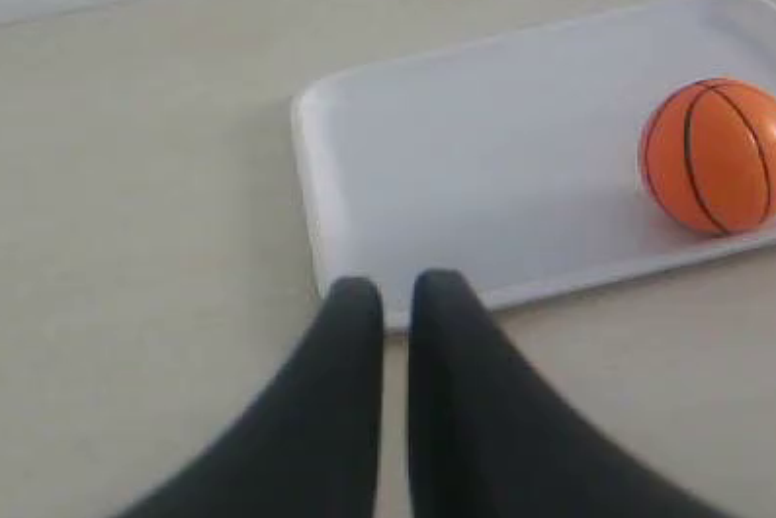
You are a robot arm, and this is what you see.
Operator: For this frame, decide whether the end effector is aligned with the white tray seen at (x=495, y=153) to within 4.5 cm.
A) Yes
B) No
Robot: B) No
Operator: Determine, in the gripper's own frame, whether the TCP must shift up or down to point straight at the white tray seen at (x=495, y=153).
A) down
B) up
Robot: A) down
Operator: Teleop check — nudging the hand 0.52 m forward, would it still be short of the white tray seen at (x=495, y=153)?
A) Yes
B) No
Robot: B) No
